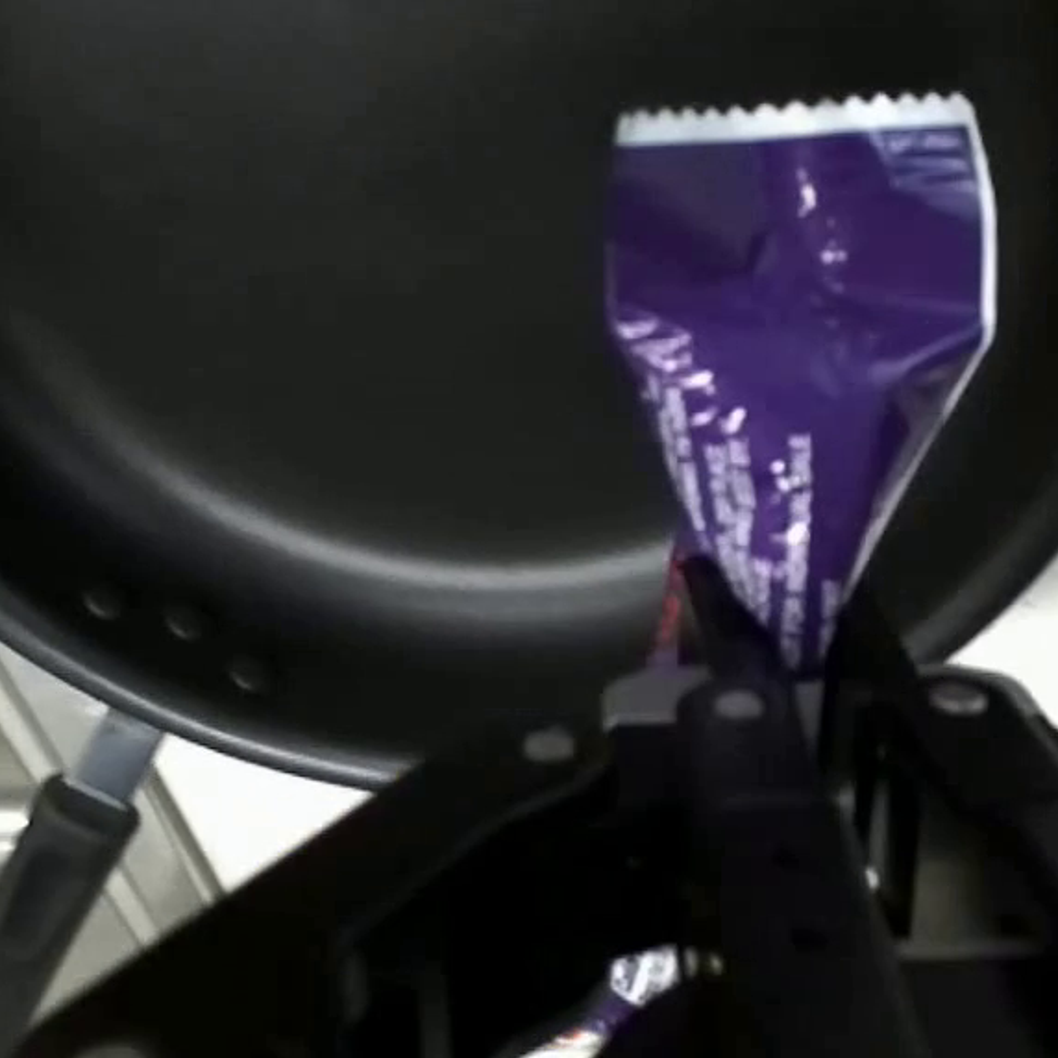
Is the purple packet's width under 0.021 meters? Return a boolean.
False

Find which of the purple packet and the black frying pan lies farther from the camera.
The black frying pan

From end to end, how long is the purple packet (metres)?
0.064 meters

